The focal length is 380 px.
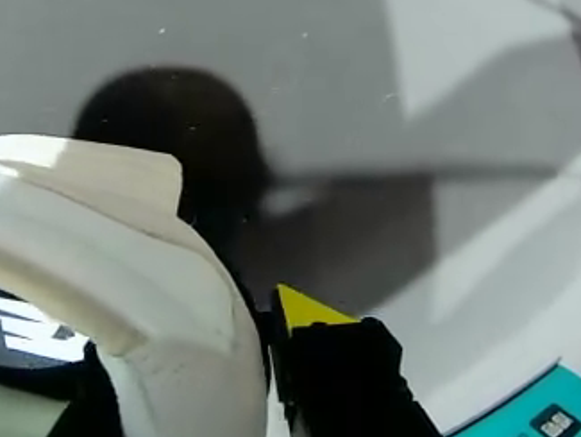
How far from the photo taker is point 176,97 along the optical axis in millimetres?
128

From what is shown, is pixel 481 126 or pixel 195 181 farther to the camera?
pixel 481 126

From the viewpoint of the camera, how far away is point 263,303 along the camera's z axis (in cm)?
16.9

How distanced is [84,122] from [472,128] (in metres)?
0.19

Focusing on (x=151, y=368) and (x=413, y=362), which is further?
(x=413, y=362)

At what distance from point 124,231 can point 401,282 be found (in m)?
0.16

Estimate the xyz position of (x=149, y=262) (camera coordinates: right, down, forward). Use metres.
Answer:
(-0.030, 0.010, 0.078)

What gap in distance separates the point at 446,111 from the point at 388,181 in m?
0.05

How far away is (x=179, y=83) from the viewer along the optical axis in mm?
127

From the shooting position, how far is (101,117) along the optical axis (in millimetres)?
120

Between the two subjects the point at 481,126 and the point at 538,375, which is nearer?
the point at 481,126

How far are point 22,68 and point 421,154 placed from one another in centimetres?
17.8

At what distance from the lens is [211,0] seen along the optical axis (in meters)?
0.12

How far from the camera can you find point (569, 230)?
0.27 m

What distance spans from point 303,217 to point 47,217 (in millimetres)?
110

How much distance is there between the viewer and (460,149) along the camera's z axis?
0.612ft

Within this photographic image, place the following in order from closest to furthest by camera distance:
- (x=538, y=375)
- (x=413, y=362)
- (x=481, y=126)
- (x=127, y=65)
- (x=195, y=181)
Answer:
(x=127, y=65)
(x=195, y=181)
(x=481, y=126)
(x=413, y=362)
(x=538, y=375)

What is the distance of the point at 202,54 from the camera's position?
0.414 ft

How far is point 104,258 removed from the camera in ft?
0.23

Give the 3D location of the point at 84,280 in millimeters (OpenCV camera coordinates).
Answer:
(-40, 14, 66)

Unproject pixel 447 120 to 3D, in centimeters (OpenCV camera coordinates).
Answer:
(8.1, -4.7, 17.8)

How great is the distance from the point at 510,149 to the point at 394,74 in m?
0.10

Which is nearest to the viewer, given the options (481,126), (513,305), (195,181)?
(195,181)
